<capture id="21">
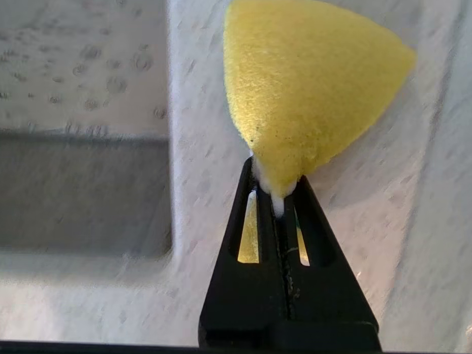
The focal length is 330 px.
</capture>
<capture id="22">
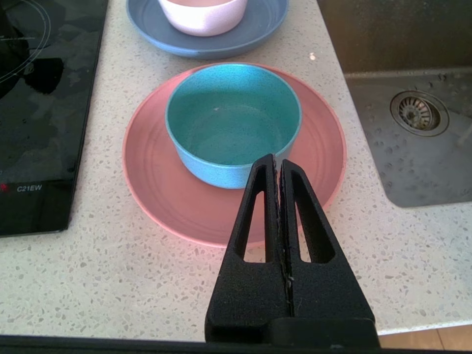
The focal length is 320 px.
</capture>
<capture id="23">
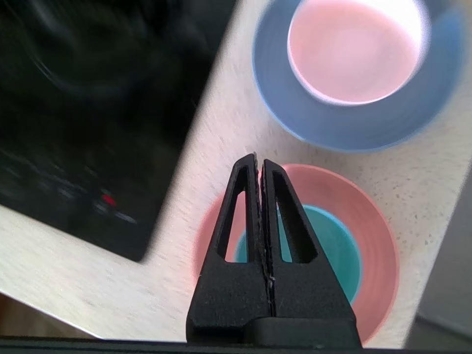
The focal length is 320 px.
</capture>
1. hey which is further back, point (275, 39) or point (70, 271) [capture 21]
point (70, 271)
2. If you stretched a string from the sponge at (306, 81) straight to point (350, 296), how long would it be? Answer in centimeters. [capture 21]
7 cm
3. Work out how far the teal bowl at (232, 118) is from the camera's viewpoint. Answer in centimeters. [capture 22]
32 cm
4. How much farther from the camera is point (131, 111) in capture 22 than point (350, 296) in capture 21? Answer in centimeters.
28 cm
